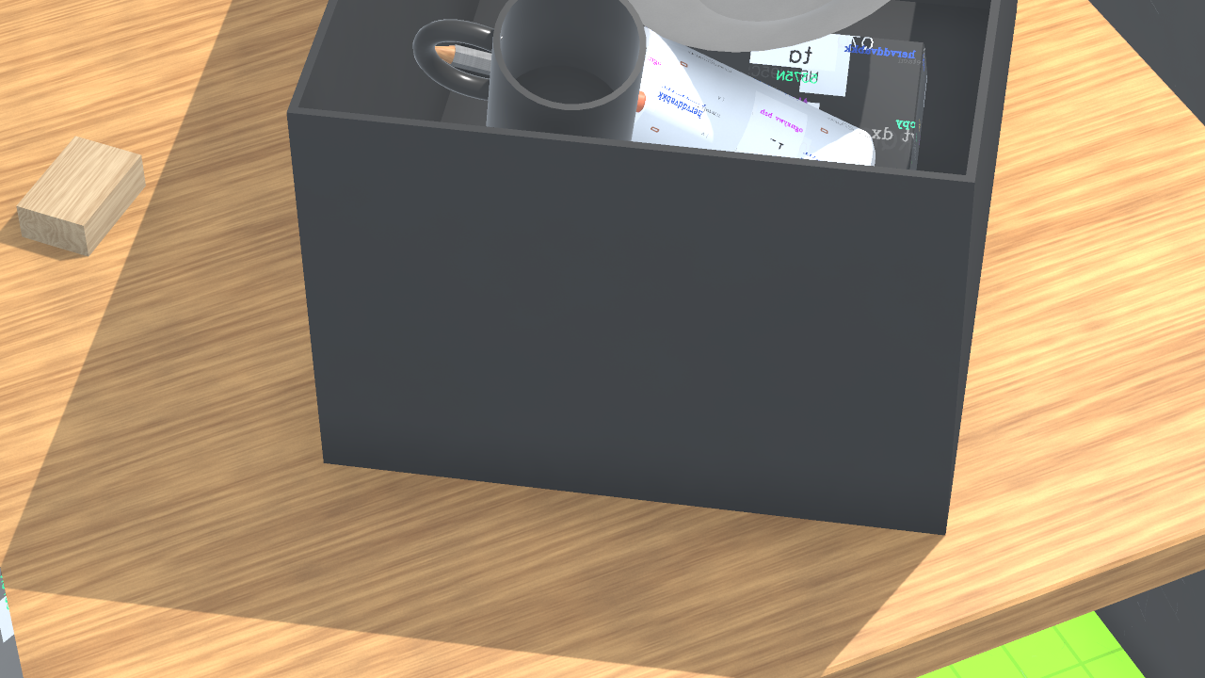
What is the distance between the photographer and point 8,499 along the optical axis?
5.209 feet

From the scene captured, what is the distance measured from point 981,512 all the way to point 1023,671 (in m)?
0.820

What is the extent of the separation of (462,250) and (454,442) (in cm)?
12.5

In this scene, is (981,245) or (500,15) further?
(981,245)

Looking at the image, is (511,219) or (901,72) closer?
(511,219)

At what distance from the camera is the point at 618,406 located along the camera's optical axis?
1540 millimetres

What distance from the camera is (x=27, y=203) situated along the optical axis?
1709 mm

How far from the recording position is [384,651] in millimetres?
1515

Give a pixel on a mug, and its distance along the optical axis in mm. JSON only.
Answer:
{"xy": [550, 65], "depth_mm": 1540}

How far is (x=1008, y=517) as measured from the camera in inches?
61.78

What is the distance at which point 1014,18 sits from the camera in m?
1.807

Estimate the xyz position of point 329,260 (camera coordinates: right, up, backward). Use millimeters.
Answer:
(-124, 36, -1507)

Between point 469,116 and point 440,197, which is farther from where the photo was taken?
point 469,116

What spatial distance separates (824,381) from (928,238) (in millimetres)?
103

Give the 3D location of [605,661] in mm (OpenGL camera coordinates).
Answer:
(2, -146, -1509)

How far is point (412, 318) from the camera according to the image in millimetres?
1523

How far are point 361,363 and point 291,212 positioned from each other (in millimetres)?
205

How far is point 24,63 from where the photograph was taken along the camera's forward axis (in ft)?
5.988
